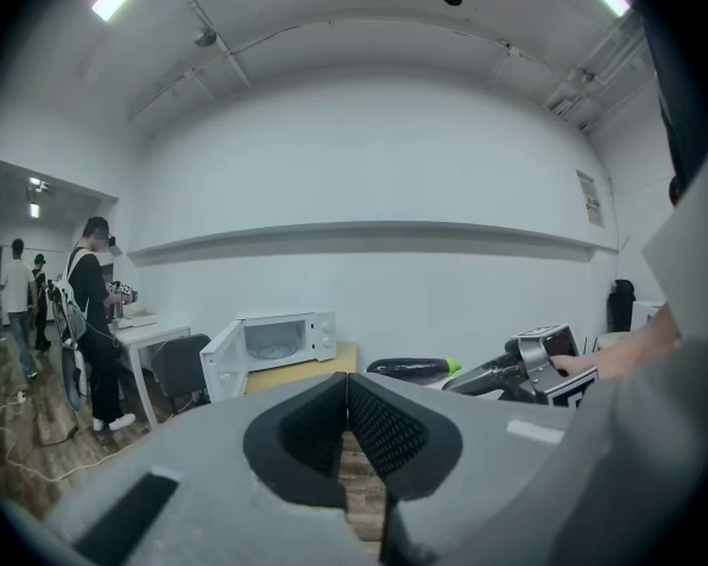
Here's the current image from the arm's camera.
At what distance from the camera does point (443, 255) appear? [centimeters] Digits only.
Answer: 110.4
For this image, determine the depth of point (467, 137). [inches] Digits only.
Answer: 35.8
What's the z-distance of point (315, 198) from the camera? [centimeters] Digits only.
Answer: 97.6
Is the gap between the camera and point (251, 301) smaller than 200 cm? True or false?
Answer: true
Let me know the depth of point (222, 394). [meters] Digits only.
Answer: 0.328
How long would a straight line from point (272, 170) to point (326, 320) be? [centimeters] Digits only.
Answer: 100.4
